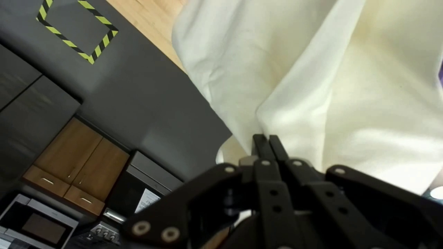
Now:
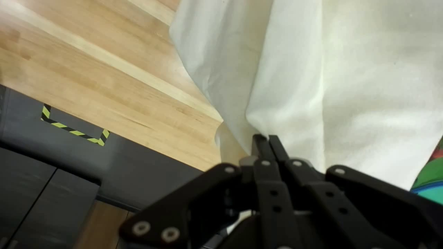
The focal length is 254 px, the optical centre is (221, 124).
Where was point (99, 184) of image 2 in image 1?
[81, 102]
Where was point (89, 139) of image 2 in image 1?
[80, 53]
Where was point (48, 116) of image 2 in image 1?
[44, 17]
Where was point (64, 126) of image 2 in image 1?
[58, 32]
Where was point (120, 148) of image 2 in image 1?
[111, 71]
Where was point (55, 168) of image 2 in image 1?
[40, 74]
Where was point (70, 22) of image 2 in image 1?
out of view
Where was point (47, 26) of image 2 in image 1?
out of view
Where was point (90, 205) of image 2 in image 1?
[67, 119]
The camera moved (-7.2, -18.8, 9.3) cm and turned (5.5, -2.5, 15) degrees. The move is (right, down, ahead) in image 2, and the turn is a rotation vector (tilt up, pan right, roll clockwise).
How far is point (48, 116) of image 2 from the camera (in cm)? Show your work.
In image 1: (44, 17)
Lens distortion: small
With the camera's turn undone = (44, 17) rotated by (-5.5, 2.5, -15) degrees = (47, 92)
Parallax in y = 92 − 116 = -24 px
Pixels from centre = 92 − 124 = -32 px
Depth = (focal length × move down − pixels from centre × move ahead) / parallax = (254 × (-18.8) − (-32) × 9.3) / (-24) = (-4775.2 − (-297.6)) / (-24) = -4477.6 / (-24) = 186.6 cm
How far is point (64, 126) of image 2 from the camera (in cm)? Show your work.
In image 1: (58, 32)
Lens distortion: small
With the camera's turn undone = (58, 32) rotated by (-5.5, 2.5, -15) degrees = (62, 102)
Parallax in y = 102 − 126 = -24 px
Pixels from centre = 102 − 124 = -22 px
Depth = (focal length × move down − pixels from centre × move ahead) / parallax = (254 × (-18.8) − (-22) × 9.3) / (-24) = (-4775.2 − (-204.6)) / (-24) = -4570.6 / (-24) = 190.4 cm
